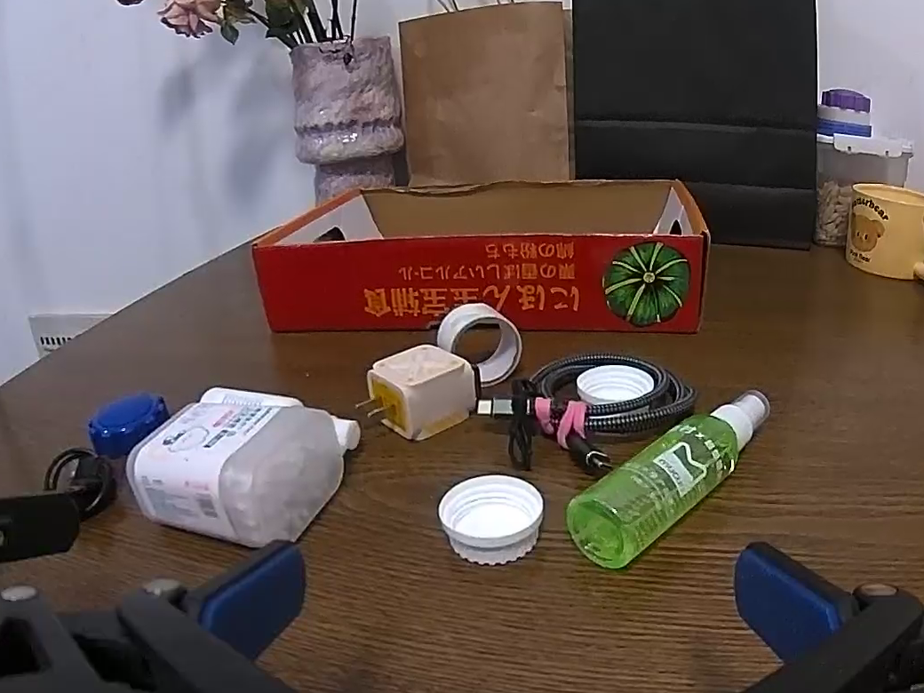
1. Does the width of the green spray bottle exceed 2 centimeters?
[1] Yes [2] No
1
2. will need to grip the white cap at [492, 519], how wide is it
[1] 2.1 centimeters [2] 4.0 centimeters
2
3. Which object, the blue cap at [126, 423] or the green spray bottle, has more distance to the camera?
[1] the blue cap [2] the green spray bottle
1
